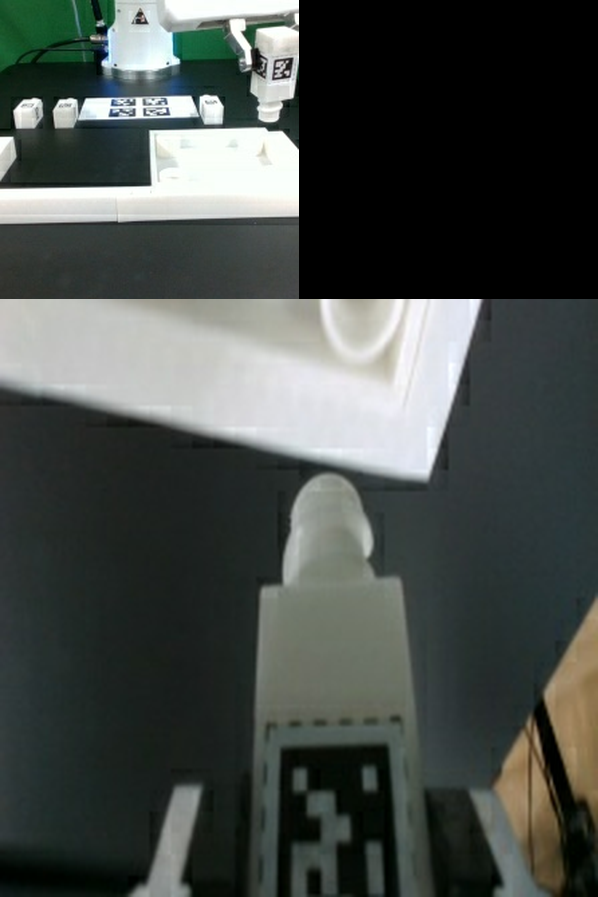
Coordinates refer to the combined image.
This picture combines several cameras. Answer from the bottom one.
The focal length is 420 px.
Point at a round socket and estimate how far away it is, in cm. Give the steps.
Location: (364, 324)
Edge pixels: (326, 332), (393, 332)
Apparent span = 393 - 326 = 67 px
Real span ≈ 2.8 cm
Distance = focal length × real span / apparent span = 420 × 2.8 / 67 = 17.6 cm
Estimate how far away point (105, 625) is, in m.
0.273
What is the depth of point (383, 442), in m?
0.191
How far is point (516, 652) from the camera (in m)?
0.301
